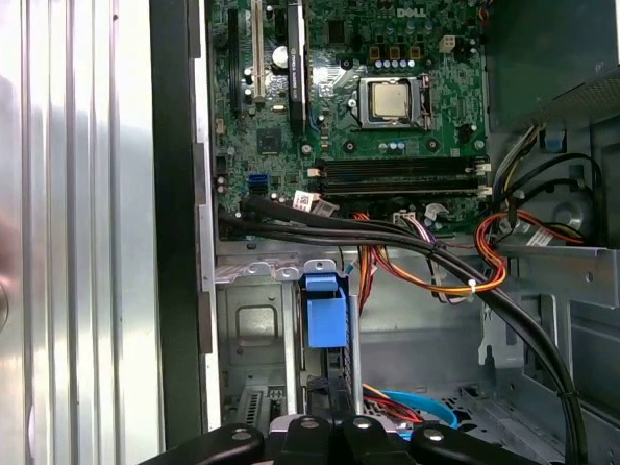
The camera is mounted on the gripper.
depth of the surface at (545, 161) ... 38 cm
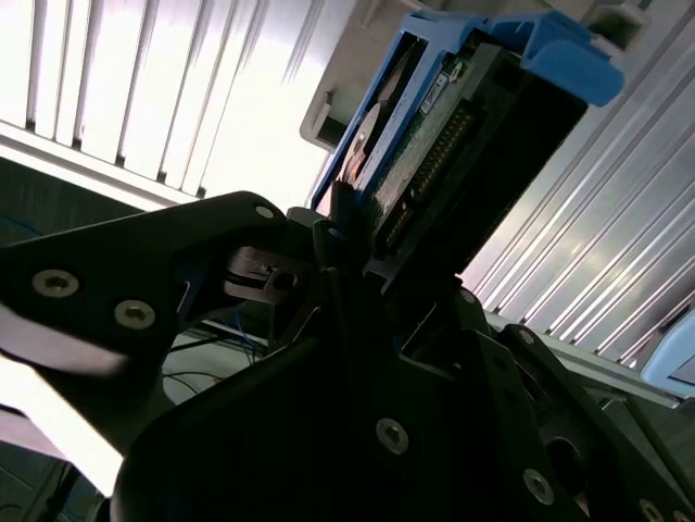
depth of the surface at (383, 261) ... 12 cm
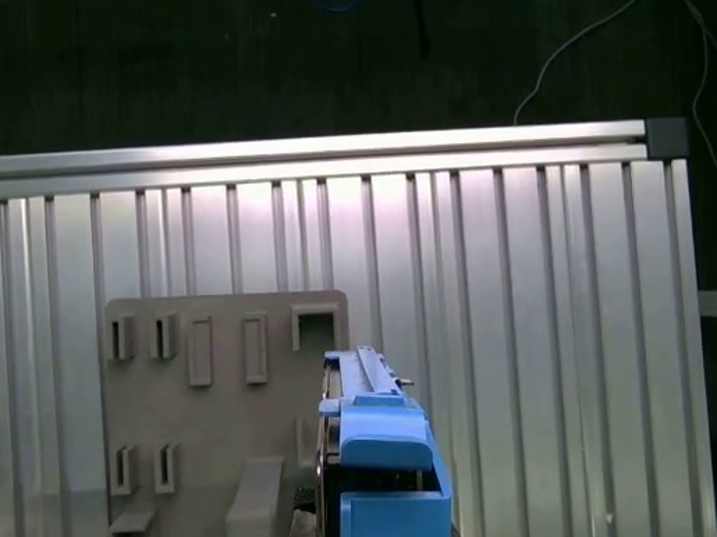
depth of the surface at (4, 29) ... 124 cm
